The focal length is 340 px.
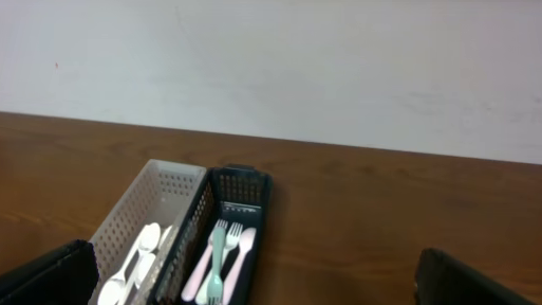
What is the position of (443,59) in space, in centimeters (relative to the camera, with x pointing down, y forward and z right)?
(-17.9, 67.4, 33.3)

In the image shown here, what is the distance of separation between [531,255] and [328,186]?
0.37 m

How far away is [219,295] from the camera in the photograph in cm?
53.6

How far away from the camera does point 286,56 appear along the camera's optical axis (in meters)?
0.72

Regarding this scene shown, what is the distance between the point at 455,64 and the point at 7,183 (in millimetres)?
989

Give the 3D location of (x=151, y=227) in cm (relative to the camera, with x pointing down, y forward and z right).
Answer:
(13.9, 63.2, -22.3)

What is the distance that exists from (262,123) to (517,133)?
556 millimetres

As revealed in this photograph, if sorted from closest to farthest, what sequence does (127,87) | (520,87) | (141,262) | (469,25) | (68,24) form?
1. (141,262)
2. (469,25)
3. (520,87)
4. (68,24)
5. (127,87)

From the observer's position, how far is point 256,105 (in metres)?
0.81

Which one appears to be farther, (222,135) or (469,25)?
(222,135)

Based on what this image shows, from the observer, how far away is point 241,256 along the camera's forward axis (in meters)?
0.59

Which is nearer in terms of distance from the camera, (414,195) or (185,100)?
(414,195)

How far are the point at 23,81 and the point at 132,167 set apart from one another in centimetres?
42.6

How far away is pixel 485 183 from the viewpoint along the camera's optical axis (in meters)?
0.75

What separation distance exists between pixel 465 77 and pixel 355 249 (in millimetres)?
402

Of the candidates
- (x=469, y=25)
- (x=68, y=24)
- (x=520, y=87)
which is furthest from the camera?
(x=68, y=24)

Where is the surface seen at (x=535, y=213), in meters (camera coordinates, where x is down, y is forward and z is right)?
(0.117, 0.685, 0.509)

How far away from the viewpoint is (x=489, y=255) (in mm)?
612

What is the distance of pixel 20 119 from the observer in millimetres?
947

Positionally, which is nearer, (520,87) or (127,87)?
(520,87)

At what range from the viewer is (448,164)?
0.79m

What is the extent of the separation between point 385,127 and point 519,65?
0.885 feet

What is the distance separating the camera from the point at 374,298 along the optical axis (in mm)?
553
